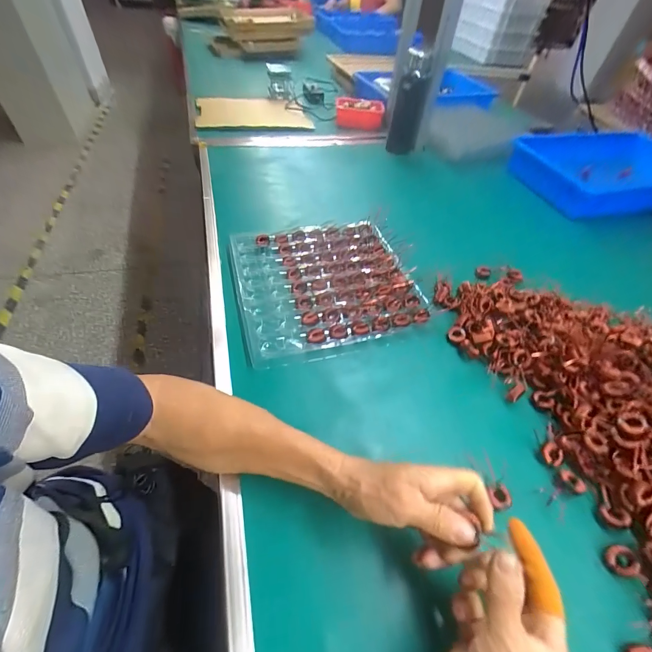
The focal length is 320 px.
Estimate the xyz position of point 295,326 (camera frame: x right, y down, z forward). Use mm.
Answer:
(-44, 0, 468)

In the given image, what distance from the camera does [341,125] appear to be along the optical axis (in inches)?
39.89

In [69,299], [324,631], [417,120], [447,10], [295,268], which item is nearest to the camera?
[324,631]

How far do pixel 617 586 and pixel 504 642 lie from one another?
0.195 m

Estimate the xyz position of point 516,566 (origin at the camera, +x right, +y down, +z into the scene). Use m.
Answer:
(0.138, 0.174, 0.234)

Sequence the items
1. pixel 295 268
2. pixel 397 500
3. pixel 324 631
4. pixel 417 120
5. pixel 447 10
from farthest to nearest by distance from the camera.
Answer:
pixel 417 120
pixel 447 10
pixel 295 268
pixel 324 631
pixel 397 500

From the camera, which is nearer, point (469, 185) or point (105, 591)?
point (105, 591)

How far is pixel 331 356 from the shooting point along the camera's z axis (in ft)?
1.486

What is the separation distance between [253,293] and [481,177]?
2.417 ft

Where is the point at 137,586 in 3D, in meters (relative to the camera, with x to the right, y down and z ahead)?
(-0.207, 0.286, 0.356)

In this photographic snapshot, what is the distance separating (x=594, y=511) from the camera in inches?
13.88

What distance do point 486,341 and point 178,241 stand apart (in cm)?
145.5

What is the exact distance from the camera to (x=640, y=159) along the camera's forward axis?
2.920ft

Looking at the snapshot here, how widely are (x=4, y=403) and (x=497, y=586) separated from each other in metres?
0.345

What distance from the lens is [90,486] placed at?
1.315 ft

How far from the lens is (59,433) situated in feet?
0.732

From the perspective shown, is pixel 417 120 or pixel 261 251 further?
pixel 417 120

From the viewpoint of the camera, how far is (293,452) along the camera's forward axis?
307 mm

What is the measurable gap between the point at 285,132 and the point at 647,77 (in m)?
1.219

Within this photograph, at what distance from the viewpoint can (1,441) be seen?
19.6cm

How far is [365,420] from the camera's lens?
0.414m

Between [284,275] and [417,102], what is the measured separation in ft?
2.311

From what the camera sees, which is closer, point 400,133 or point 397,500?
point 397,500
